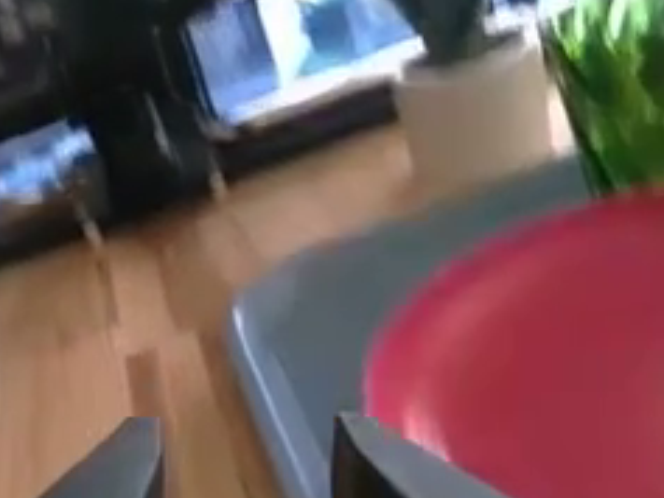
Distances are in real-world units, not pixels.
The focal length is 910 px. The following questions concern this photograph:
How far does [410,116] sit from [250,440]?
0.282m

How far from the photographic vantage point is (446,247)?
54.2 centimetres

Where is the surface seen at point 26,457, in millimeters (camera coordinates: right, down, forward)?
(-160, 110, 457)

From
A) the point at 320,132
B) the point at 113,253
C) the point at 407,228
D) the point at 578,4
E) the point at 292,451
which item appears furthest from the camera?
the point at 320,132

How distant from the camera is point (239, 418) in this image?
44.2cm

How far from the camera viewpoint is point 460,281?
1.442 feet

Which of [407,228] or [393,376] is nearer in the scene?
[393,376]

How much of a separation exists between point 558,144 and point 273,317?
9.45 inches

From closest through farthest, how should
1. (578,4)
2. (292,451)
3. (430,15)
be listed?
(292,451) → (578,4) → (430,15)

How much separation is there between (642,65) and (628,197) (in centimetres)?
6.0

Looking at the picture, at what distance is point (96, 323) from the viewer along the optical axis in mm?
578

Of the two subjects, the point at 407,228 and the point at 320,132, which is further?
the point at 320,132

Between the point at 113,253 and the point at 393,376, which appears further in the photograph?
the point at 113,253

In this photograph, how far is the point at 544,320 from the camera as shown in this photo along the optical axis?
1.405ft

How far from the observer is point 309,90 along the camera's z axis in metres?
0.812

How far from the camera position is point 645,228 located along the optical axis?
0.454 meters

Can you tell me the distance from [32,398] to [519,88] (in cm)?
35.5

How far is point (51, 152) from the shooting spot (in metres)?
1.063

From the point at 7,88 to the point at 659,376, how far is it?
2.864 feet

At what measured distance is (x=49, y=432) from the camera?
47.5 cm

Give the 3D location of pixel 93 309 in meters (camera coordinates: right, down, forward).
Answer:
(-0.160, 0.040, 0.597)

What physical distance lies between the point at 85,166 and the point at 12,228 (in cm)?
7.9

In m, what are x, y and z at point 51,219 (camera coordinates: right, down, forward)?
(-0.228, -0.024, 0.720)
